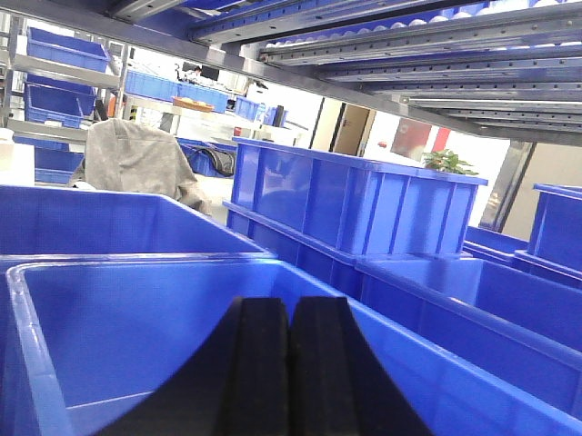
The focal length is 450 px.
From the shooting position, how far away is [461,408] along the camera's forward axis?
35.8 centimetres

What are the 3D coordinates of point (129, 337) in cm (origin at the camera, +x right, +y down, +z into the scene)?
(-16.7, 15.2, 49.4)

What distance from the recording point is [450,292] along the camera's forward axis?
829 millimetres

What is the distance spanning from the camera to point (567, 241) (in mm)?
907

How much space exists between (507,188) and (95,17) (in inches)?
46.13

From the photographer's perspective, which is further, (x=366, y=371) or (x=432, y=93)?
(x=432, y=93)

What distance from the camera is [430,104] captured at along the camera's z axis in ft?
3.781

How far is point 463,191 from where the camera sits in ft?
2.804

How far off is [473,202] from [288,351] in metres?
0.863

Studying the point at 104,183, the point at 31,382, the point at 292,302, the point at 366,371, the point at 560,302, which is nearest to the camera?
the point at 366,371

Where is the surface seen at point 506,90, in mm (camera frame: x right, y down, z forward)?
(425, -205, 848)

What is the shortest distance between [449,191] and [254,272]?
449 mm

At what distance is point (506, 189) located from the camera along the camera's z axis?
1.335m

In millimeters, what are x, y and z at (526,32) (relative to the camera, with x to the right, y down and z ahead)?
(294, -200, 538)

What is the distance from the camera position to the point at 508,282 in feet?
2.695

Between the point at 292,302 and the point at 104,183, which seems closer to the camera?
the point at 292,302

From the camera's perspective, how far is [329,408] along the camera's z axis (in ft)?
0.250

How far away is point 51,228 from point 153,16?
43.3 cm

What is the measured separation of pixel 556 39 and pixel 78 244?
83.7 cm

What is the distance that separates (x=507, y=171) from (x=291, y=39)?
83.4 centimetres

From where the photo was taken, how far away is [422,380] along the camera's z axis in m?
0.387

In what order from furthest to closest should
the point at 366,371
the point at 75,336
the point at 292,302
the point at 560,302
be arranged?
the point at 560,302 > the point at 292,302 > the point at 75,336 > the point at 366,371
